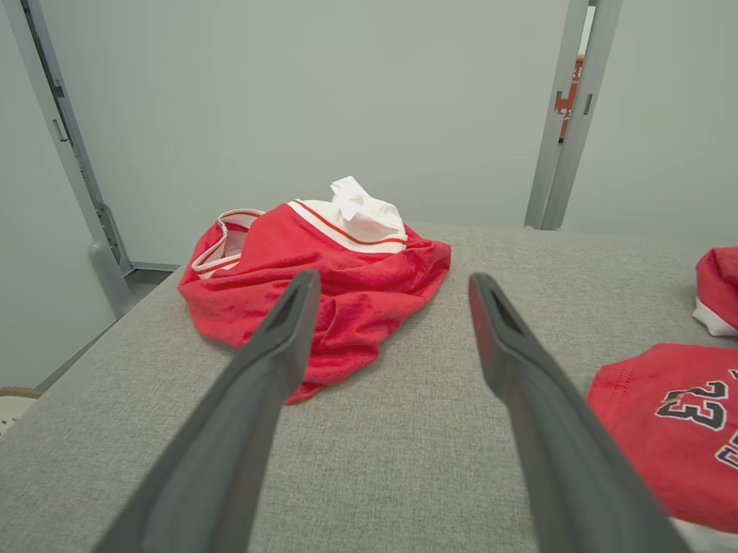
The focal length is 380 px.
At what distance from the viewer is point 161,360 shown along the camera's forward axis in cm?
28.2

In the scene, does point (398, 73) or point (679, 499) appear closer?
point (679, 499)

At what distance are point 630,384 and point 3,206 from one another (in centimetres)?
76.3

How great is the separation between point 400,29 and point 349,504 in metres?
0.681

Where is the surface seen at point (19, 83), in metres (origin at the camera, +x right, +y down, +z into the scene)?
(-0.504, -0.279, 0.518)

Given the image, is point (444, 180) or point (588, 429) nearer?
point (588, 429)

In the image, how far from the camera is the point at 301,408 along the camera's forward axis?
24.0cm

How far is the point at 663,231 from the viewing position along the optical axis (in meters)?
0.711

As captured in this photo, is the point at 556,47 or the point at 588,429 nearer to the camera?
the point at 588,429

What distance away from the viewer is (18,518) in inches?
7.58

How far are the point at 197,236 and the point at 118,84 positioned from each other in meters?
0.342

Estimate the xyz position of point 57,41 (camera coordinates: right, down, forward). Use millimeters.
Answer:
(-608, -457, 697)

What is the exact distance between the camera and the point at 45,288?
0.600m

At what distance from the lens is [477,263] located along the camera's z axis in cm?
37.5

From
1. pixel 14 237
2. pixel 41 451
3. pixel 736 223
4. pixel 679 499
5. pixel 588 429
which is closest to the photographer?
pixel 588 429

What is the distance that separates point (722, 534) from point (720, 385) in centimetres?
7.1

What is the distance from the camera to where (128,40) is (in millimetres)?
681

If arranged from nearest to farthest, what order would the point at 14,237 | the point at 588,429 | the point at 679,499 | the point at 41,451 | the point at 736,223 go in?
the point at 588,429
the point at 679,499
the point at 41,451
the point at 14,237
the point at 736,223

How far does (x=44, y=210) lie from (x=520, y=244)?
0.705 m

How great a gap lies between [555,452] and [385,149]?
28.08 inches

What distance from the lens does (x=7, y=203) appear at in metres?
0.528

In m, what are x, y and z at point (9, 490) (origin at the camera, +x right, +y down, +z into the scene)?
(-0.202, 0.120, 0.206)

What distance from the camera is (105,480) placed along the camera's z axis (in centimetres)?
20.8
